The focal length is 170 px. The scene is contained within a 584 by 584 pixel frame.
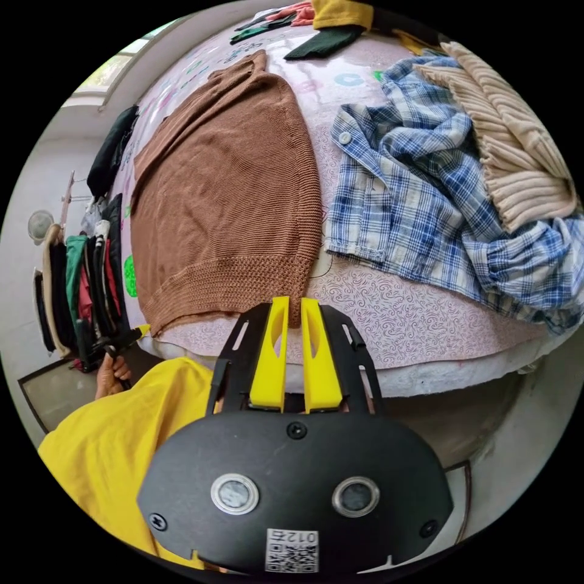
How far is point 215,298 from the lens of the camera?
0.21 m

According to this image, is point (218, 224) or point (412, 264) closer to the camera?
point (412, 264)

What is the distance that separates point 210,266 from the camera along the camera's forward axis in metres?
0.21

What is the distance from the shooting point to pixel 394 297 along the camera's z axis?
0.15 metres

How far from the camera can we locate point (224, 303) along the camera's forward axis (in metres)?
0.21

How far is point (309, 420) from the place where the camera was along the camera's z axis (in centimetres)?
4.6

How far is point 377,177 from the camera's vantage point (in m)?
0.12

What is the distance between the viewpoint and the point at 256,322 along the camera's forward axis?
0.09 metres

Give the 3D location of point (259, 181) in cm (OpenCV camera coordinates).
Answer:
(-3.8, -14.0, 17.8)

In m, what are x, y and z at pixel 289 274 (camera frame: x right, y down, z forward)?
(-0.001, -0.023, 0.172)

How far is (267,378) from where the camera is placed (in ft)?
0.22

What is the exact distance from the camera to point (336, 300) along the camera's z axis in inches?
6.60

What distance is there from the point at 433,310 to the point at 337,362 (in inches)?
5.42

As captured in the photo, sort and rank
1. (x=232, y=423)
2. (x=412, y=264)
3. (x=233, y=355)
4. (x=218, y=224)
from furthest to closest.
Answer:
(x=218, y=224) > (x=412, y=264) > (x=233, y=355) > (x=232, y=423)

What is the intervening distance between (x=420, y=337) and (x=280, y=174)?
9.25 inches

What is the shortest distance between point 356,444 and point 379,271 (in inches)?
5.69

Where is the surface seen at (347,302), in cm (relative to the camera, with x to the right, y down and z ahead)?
(5.6, 0.5, 16.2)

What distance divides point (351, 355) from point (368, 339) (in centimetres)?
9.8

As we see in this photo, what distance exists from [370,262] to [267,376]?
0.13m

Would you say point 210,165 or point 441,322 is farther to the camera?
point 210,165

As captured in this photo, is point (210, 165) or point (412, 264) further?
point (210, 165)

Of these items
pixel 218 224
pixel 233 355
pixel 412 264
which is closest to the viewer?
pixel 233 355

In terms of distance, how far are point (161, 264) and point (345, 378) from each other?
35.3cm
